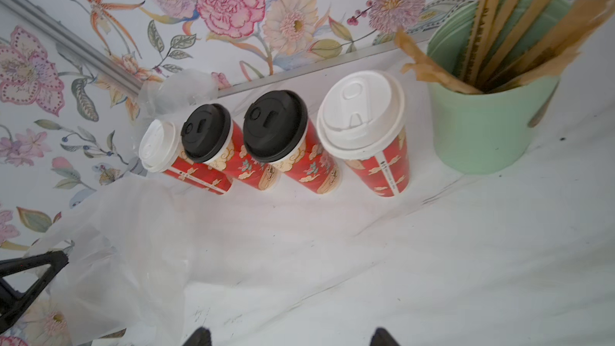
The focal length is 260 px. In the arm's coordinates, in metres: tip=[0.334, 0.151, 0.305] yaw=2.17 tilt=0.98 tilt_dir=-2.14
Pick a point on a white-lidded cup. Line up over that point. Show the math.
White-lidded cup: at (360, 125)
Spot straight below the gripper: (405, 328)
Gap right in the image ≈ 0.012 m (measured in the arm's xy plane; from this camera angle, the point appears left of the landing spot)
Gap up in the image ≈ 0.160 m
Image right, in the arm's axes = (cos(yaw), sin(yaw)) = (cos(2.17), sin(2.17)) = (-0.564, 0.826)
Image up, in the arm's axes = (-sin(yaw), cos(yaw)) = (-0.826, -0.564)
Move = gap right × image right + gap up × image up = 0.012 × (-0.564, 0.826) + 0.160 × (-0.826, -0.564) = (-0.139, -0.080) m
Goal = tip + move = (0.334, 0.151) + (-0.139, -0.080) = (0.195, 0.071) m
Length of the move = √((-0.139)² + (-0.080)²) = 0.160 m
Lined up to begin with (within 0.02 m)? 0.160 ≥ 0.02, so no
